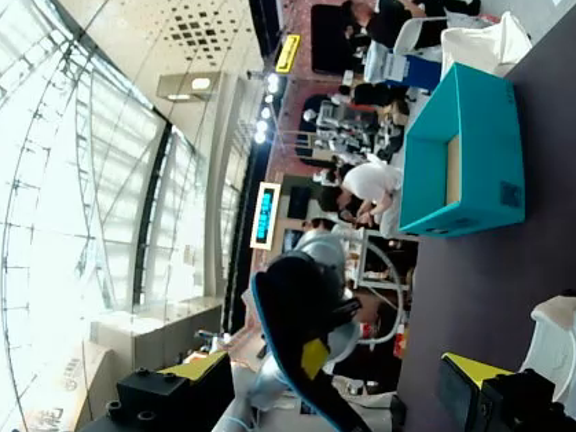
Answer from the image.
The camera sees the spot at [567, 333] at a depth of 0.159 meters.
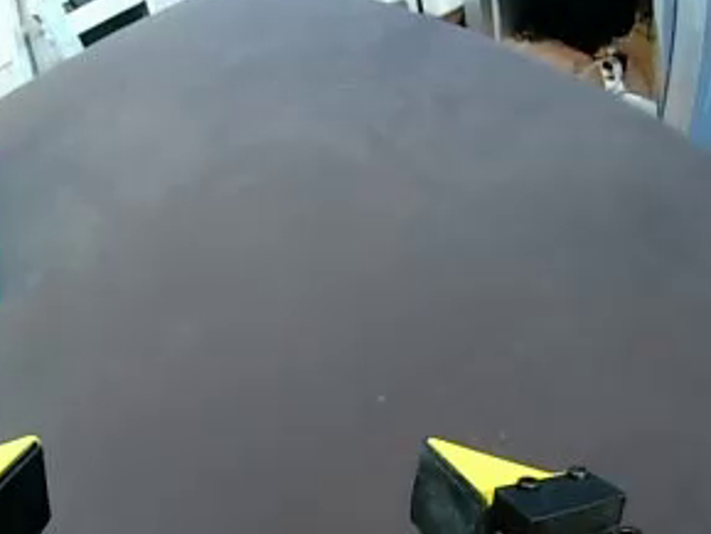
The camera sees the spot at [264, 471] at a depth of 0.293 meters.
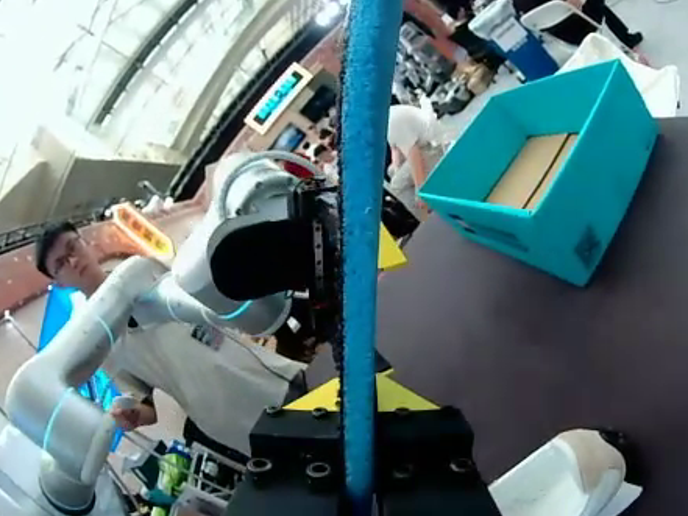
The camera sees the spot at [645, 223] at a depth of 0.279 meters.
